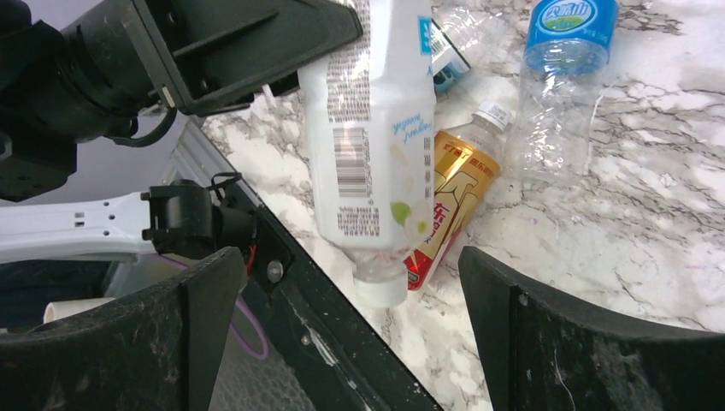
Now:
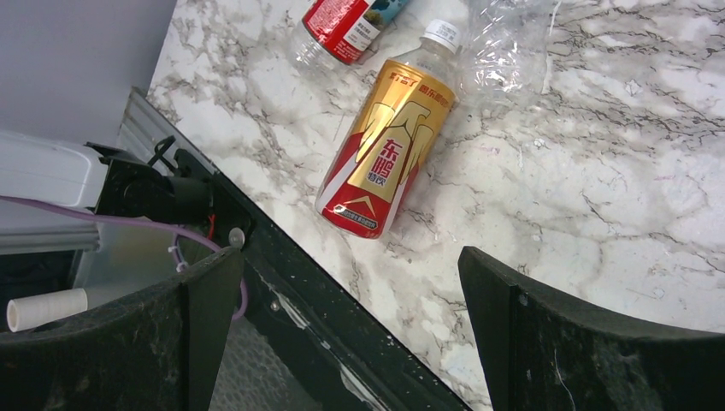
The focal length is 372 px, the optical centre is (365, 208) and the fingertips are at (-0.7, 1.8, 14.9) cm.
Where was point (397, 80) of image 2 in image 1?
[450, 151]
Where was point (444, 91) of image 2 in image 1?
[491, 164]
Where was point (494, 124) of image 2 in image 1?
[534, 196]
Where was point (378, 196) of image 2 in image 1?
[422, 252]
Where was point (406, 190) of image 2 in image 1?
[447, 248]
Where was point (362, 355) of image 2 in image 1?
[387, 399]
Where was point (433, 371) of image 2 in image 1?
out of view
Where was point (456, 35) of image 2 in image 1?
[506, 116]
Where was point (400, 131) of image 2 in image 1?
[449, 196]
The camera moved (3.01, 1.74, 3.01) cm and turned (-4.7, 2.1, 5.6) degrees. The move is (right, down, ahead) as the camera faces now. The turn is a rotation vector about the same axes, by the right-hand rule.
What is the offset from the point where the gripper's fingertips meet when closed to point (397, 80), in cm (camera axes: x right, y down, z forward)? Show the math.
Same point in image 1: (450, 151)
Lens distortion: small
Without the rotation = (450, 151) rotated by (4.7, -2.1, -5.6) degrees = (430, 112)
Shift in x = 430 − 397 = 33 px
Pixels from centre = 430 − 365 = 65 px
Depth = (focal length × move right − pixels from centre × move ahead) / shift = (372 × 3.01 − 65 × 3.01) / 33 = (1119.72 − 195.65) / 33 = 924.07 / 33 = 28.0 cm
Right of the camera = (x − centre x) × depth / focal length = (397 − 365) × 28.0 / 372 = 2.4 cm
Down from the camera = (y − centre y) × depth / focal length = (80 − 208) × 28.0 / 372 = -9.6 cm
Offset = (right, down, depth) − fingertips = (2.4, -9.6, 28.0) − (-0.7, 1.8, 14.9) = (3.1, -11.4, 13.1) cm
Between the fingers? no
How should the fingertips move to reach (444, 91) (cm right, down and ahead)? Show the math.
Same point in image 1: (491, 164)
Lens distortion: small
Without the rotation = (491, 164) rotated by (4.7, -2.1, -5.6) degrees = (471, 122)
Shift in y = 122 − 91 = 31 px
Pixels from centre = 122 − 208 = -86 px
Depth = (focal length × move down − pixels from centre × move ahead) / shift = (372 × 1.74 − (-86) × 3.01) / 31 = (647.28 − (-258.86)) / 31 = 906.14 / 31 = 29.2 cm
Right of the camera = (x − centre x) × depth / focal length = (444 − 365) × 29.2 / 372 = 6.2 cm
Down from the camera = (y − centre y) × depth / focal length = (91 − 208) × 29.2 / 372 = -9.2 cm
Offset = (right, down, depth) − fingertips = (6.2, -9.2, 29.2) − (-0.7, 1.8, 14.9) = (6.9, -11.0, 14.3) cm
Between the fingers? no
